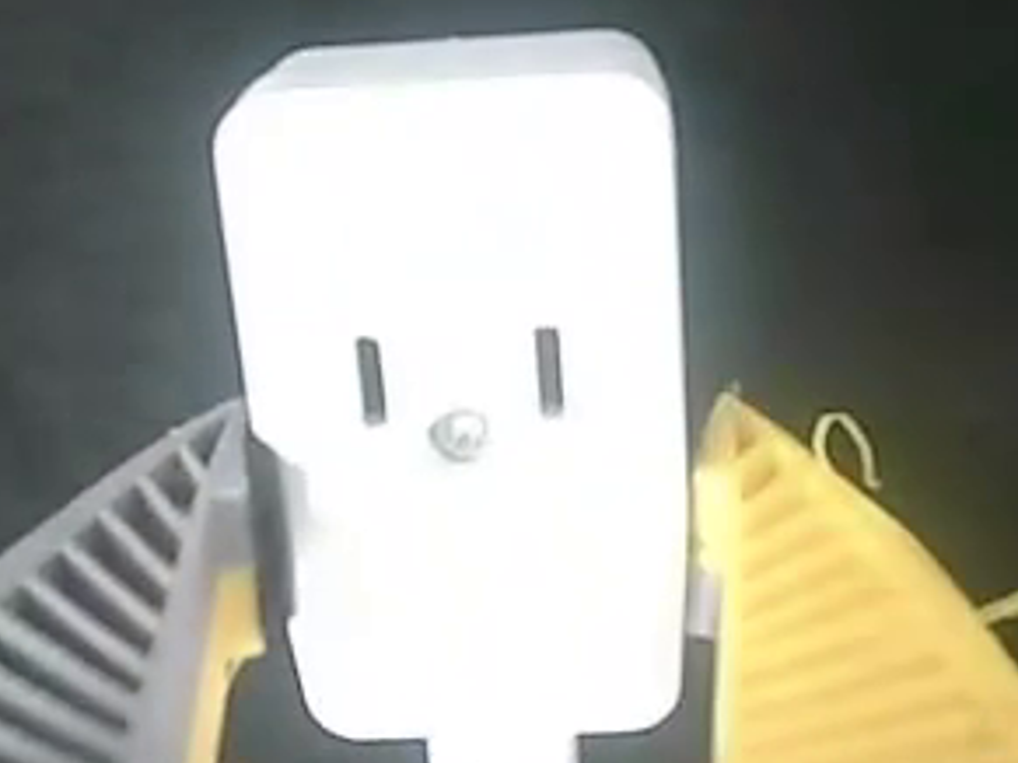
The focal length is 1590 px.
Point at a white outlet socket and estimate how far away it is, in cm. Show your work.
Pixel: (446, 288)
Edges: (256, 438), (685, 411)
Apparent size = sqrt((685 - 256)^2 + (438 - 411)^2) = 430 px
Actual size: about 3.2 cm
Depth = focal length * actual size / apparent size = 1590 * 3.2 / 430 = 11.8 cm
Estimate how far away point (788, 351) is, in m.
0.126
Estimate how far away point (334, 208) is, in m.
0.111
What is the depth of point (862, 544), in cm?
11.2
